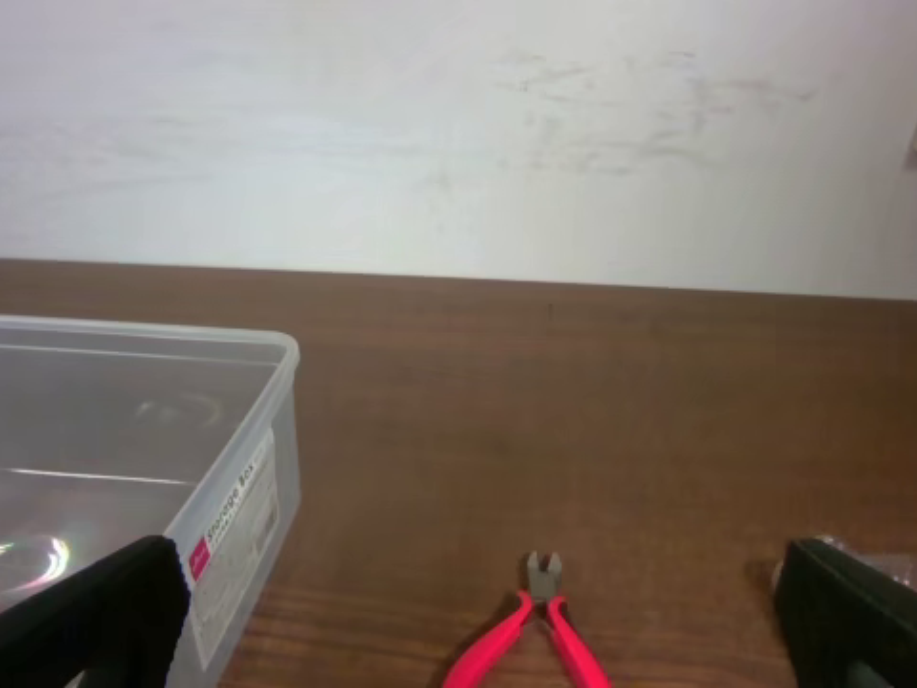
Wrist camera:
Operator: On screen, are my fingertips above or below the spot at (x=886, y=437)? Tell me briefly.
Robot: The fingertips appear below the spot at (x=886, y=437) in the image.
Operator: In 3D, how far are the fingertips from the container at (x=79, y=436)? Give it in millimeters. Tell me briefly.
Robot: 336 millimetres away.
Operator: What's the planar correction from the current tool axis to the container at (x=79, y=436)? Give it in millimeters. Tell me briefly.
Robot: The gripper should go 226 millimetres left and 120 millimetres down.
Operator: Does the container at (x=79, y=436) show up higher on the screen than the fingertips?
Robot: Yes.
